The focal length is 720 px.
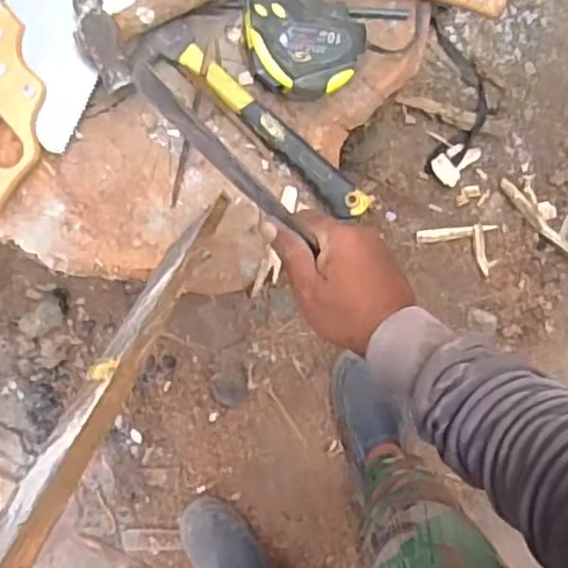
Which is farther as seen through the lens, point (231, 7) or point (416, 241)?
point (416, 241)

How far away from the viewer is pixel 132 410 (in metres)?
1.224

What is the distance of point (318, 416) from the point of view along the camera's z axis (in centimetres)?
124.2

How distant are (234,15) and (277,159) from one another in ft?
0.462

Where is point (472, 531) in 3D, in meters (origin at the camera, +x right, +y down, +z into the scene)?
(0.184, 0.242, 0.715)

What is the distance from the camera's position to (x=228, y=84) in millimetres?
652

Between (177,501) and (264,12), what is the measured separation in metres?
0.881

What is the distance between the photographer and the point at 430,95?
48.76 inches

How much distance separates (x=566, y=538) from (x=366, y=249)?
0.764 ft

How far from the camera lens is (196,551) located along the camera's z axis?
119.9 centimetres

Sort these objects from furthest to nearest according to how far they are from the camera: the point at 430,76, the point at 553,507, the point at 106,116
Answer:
1. the point at 430,76
2. the point at 106,116
3. the point at 553,507

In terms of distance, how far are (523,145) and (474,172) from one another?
104mm

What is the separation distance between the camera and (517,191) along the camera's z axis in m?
1.275

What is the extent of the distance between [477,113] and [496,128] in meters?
0.043

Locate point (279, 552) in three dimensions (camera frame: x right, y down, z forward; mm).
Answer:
(-9, 468, 1265)

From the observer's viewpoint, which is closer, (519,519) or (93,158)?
(519,519)

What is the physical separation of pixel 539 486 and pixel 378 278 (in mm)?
183

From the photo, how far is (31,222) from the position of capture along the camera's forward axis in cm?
64.6

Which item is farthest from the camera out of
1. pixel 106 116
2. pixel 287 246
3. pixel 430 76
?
pixel 430 76

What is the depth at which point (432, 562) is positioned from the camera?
0.650 m

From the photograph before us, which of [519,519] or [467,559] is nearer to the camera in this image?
[519,519]

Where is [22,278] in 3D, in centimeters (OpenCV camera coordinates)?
(-44.8, -1.0, 121.2)

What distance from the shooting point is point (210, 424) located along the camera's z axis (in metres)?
1.234
